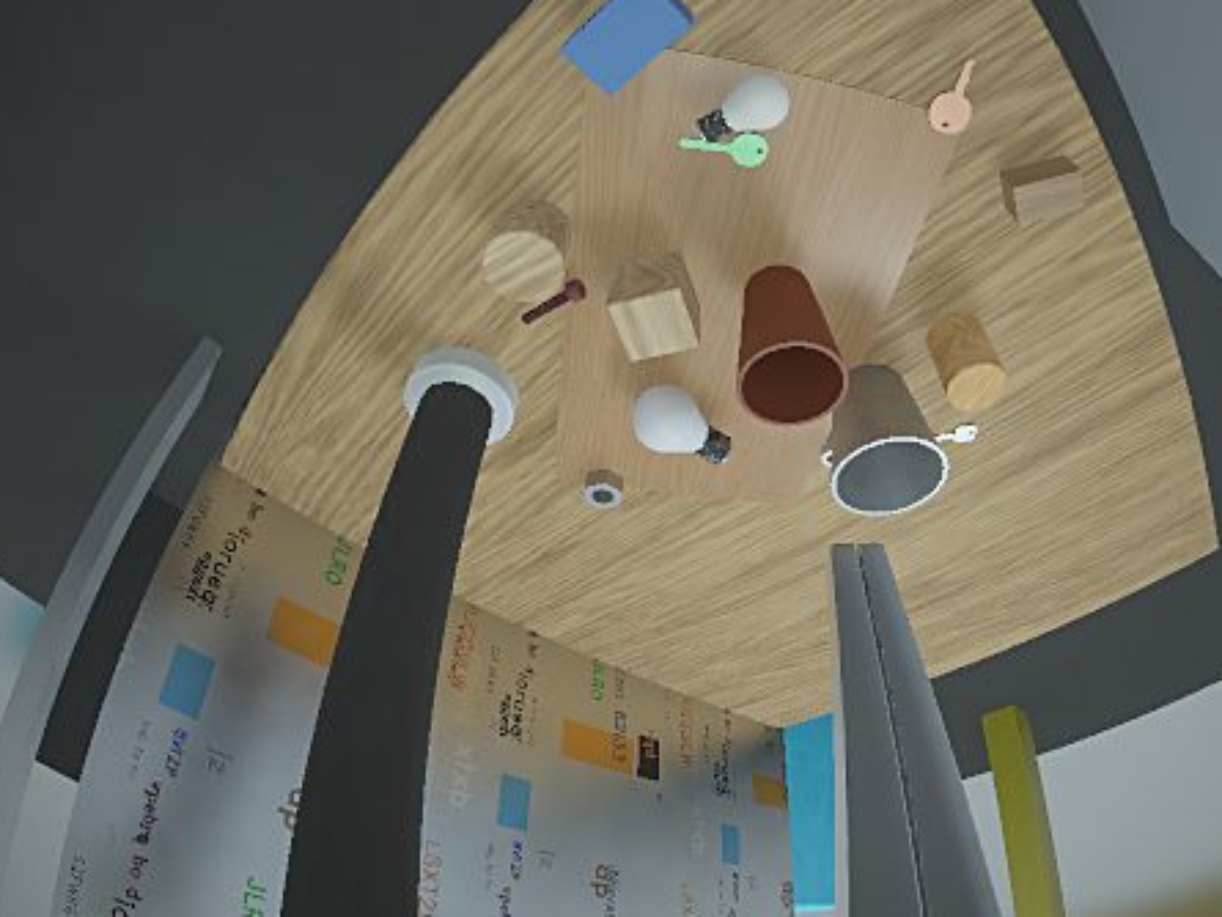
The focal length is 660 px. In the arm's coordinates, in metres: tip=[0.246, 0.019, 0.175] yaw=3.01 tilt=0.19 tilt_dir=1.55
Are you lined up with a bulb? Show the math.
Bulb: pixel (748, 108)
Spot straight below the gripper: (757, 109)
Error right in the picture ≈ -0.005 m
Error up in the picture ≈ 0.000 m
Picture right, in the arm's axes = (cos(yaw), sin(yaw)) = (cos(3.01), sin(3.01)) = (-0.991, 0.131)
Picture up, in the arm's axes = (-sin(yaw), cos(yaw)) = (-0.131, -0.991)
Move = error right · picture right + error up · picture up = -0.005 · (-0.991, 0.131) + 0.000 · (-0.131, -0.991) = (0.005, -0.001) m
Target = tip + move = (0.246, 0.019) + (0.005, -0.001) = (0.251, 0.018) m
Length of the move = √(0.005² + (-0.001)²) = 0.005 m
Lined up (within 0.02 m)? 0.005 < 0.02, so yes
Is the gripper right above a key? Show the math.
Key: pixel (737, 149)
Spot straight below the gripper: (757, 109)
Error right in the picture ≈ -0.009 m
Error up in the picture ≈ -0.034 m
Picture right, in the arm's axes = (cos(yaw), sin(yaw)) = (cos(3.01), sin(3.01)) = (-0.991, 0.131)
Picture up, in the arm's axes = (-sin(yaw), cos(yaw)) = (-0.131, -0.991)
Move = error right · picture right + error up · picture up = -0.009 · (-0.991, 0.131) + (-0.034) · (-0.131, -0.991) = (0.013, 0.033) m
Target = tip + move = (0.246, 0.019) + (0.013, 0.033) = (0.259, 0.052) m
Length of the move = √(0.013² + 0.033²) = 0.035 m
Lined up (within 0.02 m)? 0.035 ≥ 0.02, so no
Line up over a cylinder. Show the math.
Cylinder: pixel (528, 251)
Spot straight below the gripper: (757, 109)
Error right in the picture ≈ -0.131 m
Error up in the picture ≈ -0.076 m
Picture right, in the arm's axes = (cos(yaw), sin(yaw)) = (cos(3.01), sin(3.01)) = (-0.991, 0.131)
Picture up, in the arm's axes = (-sin(yaw), cos(yaw)) = (-0.131, -0.991)
Move = error right · picture right + error up · picture up = -0.131 · (-0.991, 0.131) + (-0.076) · (-0.131, -0.991) = (0.140, 0.058) m
Target = tip + move = (0.246, 0.019) + (0.140, 0.058) = (0.386, 0.077) m
Length of the move = √(0.140² + 0.058²) = 0.152 m
Lined up already (within 0.02 m)? 0.152 ≥ 0.02, so no
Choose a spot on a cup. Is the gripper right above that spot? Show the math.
Cup: pixel (789, 372)
Spot straight below the gripper: (757, 109)
Error right in the picture ≈ 0.023 m
Error up in the picture ≈ -0.165 m
Picture right, in the arm's axes = (cos(yaw), sin(yaw)) = (cos(3.01), sin(3.01)) = (-0.991, 0.131)
Picture up, in the arm's axes = (-sin(yaw), cos(yaw)) = (-0.131, -0.991)
Move = error right · picture right + error up · picture up = 0.023 · (-0.991, 0.131) + (-0.165) · (-0.131, -0.991) = (-0.001, 0.167) m
Target = tip + move = (0.246, 0.019) + (-0.001, 0.167) = (0.245, 0.186) m
Length of the move = √((-0.001)² + 0.167²) = 0.167 m
Lined up (within 0.02 m)? 0.167 ≥ 0.02, so no
